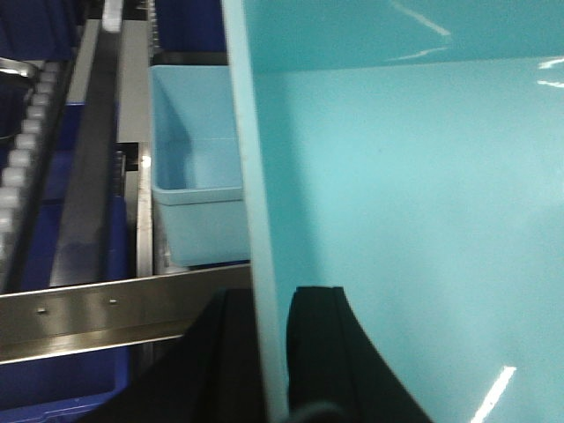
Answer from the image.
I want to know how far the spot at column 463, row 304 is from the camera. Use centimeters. It's 18.5 centimeters away.
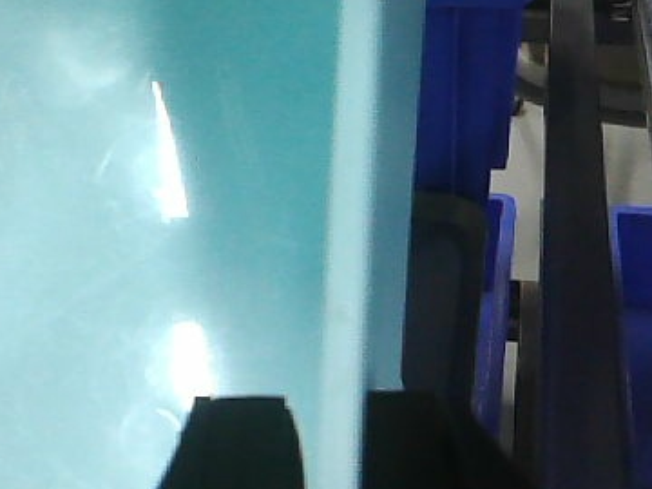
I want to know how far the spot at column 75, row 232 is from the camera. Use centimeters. It's 23.1 centimeters away.
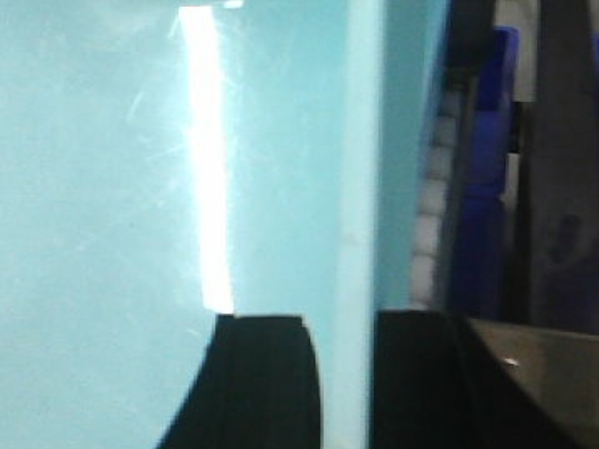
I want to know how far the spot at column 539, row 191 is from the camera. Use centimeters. It's 51.1 centimeters away.
